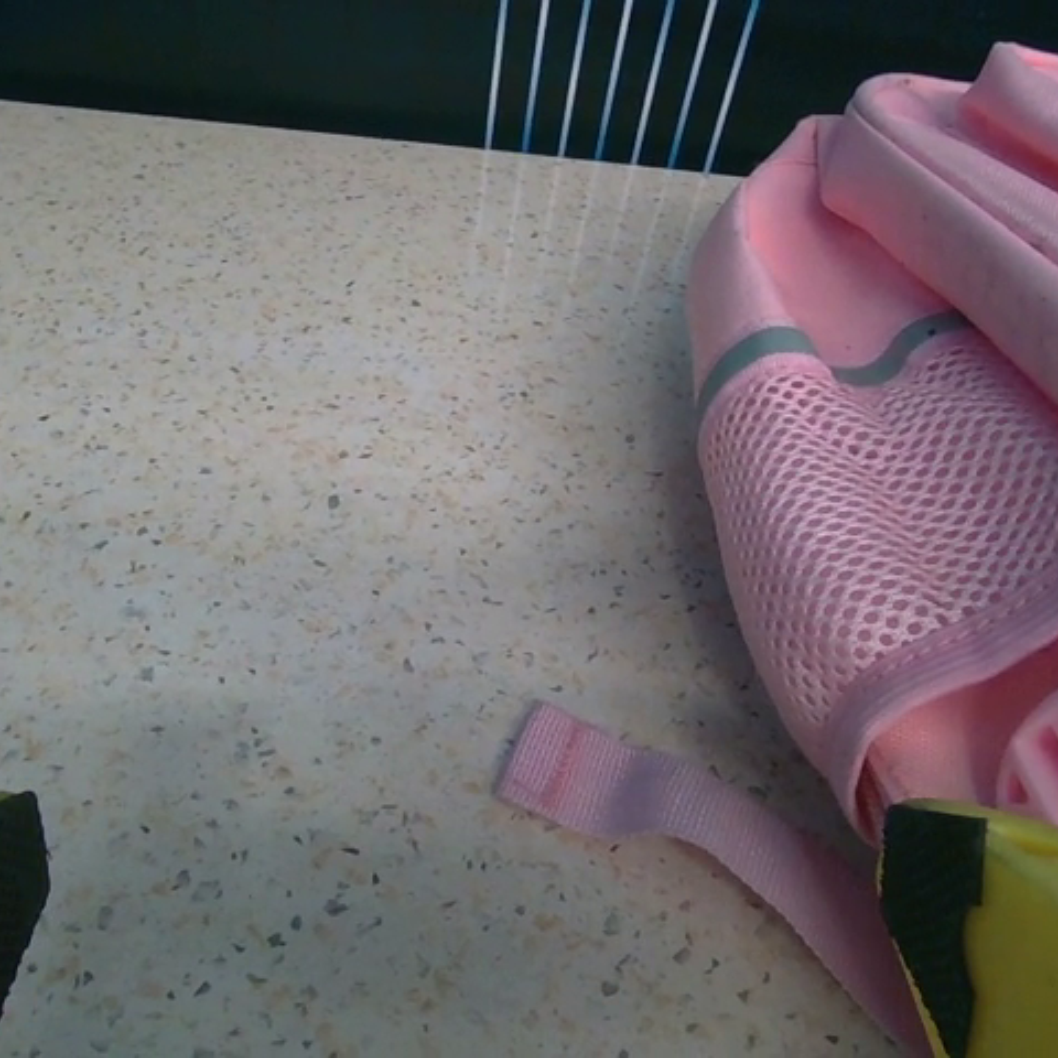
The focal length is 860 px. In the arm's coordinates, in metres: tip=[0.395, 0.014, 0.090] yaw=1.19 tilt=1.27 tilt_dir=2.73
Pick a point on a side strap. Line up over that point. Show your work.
Side strap: at (578, 776)
Going straight down, the gripper lands at: (412, 1046)
Error right in the image ≈ 0.034 m
Error up in the image ≈ 0.053 m
Image right, in the arm's axes = (cos(yaw), sin(yaw)) = (cos(1.19), sin(1.19)) = (0.372, 0.928)
Image up, in the arm's axes = (-sin(yaw), cos(yaw)) = (-0.928, 0.372)
Move = error right * image right + error up * image up = 0.034 * (0.372, 0.928) + 0.053 * (-0.928, 0.372) = (-0.037, 0.051) m
Goal = tip + move = (0.395, 0.014) + (-0.037, 0.051) = (0.358, 0.065) m
Length of the move = sqrt((-0.037)^2 + 0.051^2) = 0.063 m
Lined up before the move (within 0.02 m)? 0.063 >= 0.02, so no
